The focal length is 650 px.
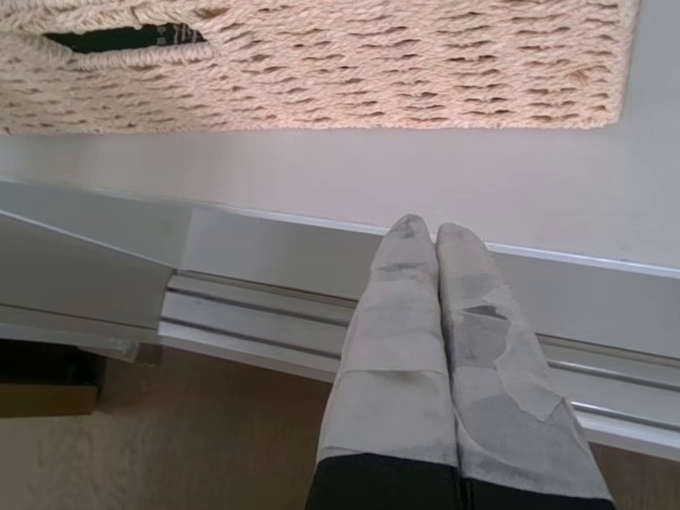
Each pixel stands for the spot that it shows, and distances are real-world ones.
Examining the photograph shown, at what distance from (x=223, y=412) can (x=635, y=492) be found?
550mm

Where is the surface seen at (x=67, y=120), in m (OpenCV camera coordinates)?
(-0.154, -0.076, 0.378)

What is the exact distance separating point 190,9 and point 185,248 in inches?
27.27

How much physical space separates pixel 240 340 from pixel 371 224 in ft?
1.873

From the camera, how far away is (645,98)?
287 mm

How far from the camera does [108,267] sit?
2.659 feet

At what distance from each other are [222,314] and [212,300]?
0.025 metres

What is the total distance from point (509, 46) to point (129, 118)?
215mm

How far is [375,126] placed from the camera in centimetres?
32.8

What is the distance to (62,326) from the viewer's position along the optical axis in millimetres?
757

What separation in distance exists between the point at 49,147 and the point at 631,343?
0.598 m

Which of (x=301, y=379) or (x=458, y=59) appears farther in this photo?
(x=301, y=379)

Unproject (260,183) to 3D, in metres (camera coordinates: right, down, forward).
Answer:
(-0.042, -0.038, 0.354)

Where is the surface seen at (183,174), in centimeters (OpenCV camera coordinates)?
(-8.8, -4.5, 37.3)

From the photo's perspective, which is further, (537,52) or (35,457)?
(35,457)

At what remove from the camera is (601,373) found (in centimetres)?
70.0

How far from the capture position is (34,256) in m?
0.709

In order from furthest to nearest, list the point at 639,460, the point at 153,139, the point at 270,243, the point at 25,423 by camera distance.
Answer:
the point at 25,423, the point at 270,243, the point at 639,460, the point at 153,139

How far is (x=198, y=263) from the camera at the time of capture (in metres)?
0.903

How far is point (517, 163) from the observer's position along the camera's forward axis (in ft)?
0.993

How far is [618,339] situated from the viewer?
2.290 ft

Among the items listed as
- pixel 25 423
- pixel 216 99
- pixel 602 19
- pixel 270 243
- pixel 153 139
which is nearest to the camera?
pixel 602 19

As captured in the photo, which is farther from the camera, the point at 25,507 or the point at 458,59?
the point at 25,507
